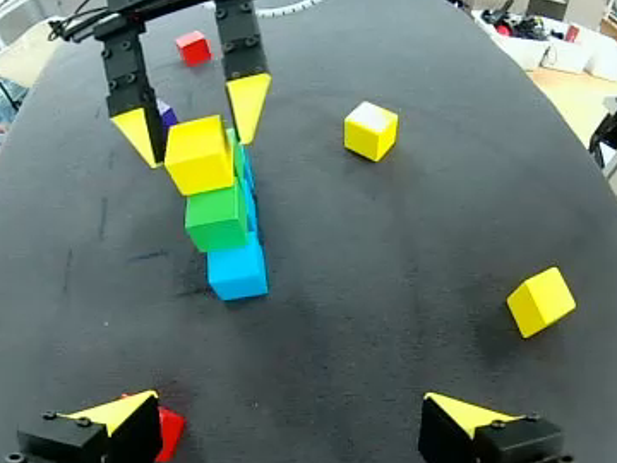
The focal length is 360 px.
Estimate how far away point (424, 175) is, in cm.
25.8
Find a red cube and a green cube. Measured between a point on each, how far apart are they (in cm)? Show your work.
Red cube: at (194, 48), depth ≈ 34.8 cm
Green cube: at (216, 211), depth ≈ 19.0 cm
Difference across the image ≈ 23.0 cm
Depth difference = 34.8 - 19.0 = 15.8 cm
Distance = √(difference across the image² + depth difference²) = √(23.0² + 15.8²) = 27.9 cm
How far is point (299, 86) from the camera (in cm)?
32.2
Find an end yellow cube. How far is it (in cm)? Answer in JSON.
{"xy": [369, 126], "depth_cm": 24.4}
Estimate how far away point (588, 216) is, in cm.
22.6
